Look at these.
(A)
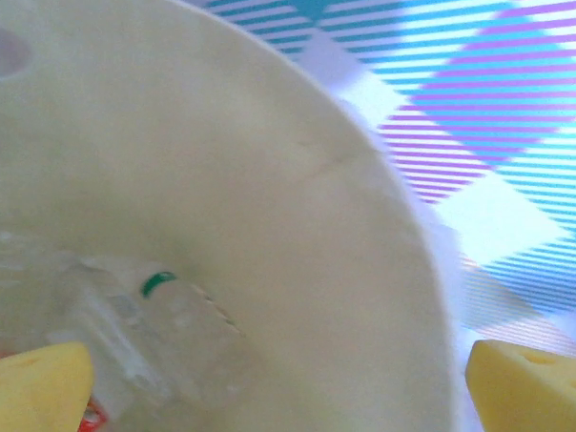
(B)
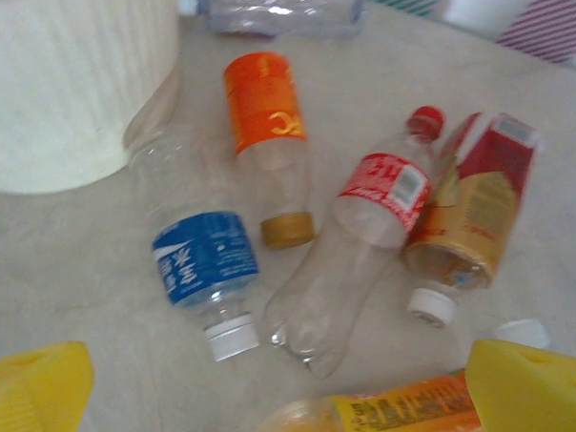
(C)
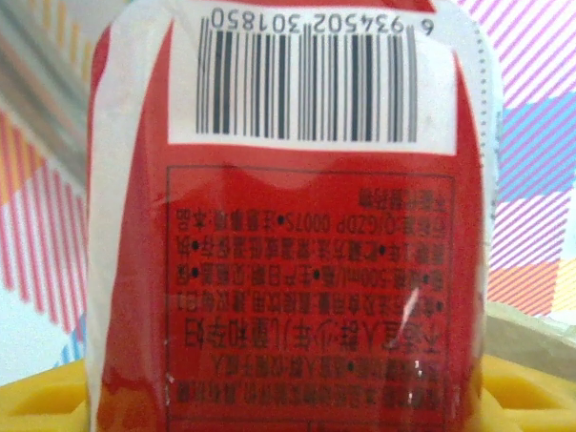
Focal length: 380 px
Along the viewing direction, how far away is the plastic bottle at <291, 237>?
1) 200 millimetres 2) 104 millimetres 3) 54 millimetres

3

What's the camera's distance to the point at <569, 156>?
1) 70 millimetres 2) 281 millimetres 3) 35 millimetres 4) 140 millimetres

2

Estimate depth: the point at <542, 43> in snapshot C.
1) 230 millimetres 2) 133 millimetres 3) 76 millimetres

1

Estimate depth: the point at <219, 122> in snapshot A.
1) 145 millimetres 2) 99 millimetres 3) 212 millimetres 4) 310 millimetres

3

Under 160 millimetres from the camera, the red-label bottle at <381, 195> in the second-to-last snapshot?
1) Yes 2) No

2

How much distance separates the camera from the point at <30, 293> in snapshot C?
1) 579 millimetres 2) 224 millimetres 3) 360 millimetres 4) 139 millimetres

2

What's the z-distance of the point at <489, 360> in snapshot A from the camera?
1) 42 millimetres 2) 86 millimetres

2

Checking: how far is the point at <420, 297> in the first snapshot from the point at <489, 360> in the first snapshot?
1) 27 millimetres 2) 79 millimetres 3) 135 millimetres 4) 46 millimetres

2

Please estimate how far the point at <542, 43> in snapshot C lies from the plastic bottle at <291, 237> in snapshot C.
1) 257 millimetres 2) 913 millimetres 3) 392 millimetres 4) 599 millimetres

1

